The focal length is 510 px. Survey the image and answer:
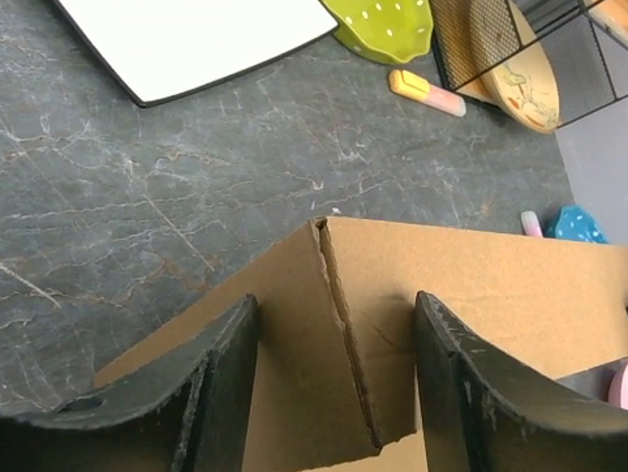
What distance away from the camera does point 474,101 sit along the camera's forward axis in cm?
60.8

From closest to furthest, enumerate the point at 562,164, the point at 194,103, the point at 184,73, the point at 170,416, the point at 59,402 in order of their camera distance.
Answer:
the point at 170,416 < the point at 59,402 < the point at 184,73 < the point at 194,103 < the point at 562,164

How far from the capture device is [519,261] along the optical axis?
0.199m

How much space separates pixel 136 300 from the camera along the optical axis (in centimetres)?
27.9

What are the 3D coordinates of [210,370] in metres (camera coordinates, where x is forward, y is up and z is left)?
(0.094, -0.025, 0.019)

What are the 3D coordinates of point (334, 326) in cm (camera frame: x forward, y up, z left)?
(13.0, -2.3, -0.5)

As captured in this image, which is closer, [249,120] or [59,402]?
[59,402]

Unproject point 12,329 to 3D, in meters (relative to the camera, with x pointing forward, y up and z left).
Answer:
(0.239, -0.043, 0.138)

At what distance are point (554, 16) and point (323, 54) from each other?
49.6 cm

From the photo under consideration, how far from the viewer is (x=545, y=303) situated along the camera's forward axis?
0.201m

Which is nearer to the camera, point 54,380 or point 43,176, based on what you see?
point 54,380

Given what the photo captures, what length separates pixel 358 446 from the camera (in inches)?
4.83

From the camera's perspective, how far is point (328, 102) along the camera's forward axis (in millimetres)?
431

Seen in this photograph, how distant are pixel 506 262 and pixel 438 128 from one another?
1.212ft

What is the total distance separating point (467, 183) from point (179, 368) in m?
0.494

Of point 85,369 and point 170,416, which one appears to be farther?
point 85,369

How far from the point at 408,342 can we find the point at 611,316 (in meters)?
0.157

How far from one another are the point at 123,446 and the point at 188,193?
27.3 centimetres

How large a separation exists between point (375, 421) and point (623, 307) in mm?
198

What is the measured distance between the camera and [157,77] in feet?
0.994

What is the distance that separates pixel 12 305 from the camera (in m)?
0.242

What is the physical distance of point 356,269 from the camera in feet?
0.451

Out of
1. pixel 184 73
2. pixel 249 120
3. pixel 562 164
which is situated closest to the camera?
pixel 184 73
